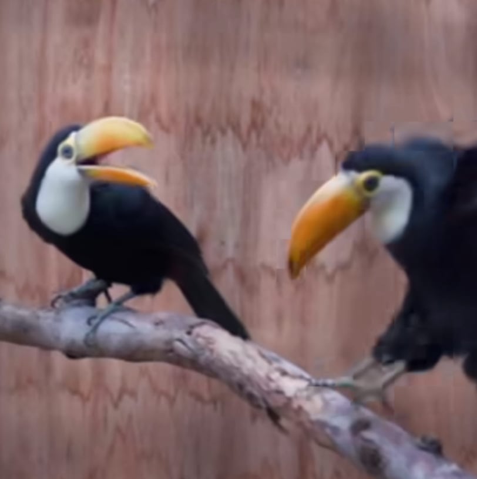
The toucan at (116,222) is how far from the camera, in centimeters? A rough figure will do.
226 cm

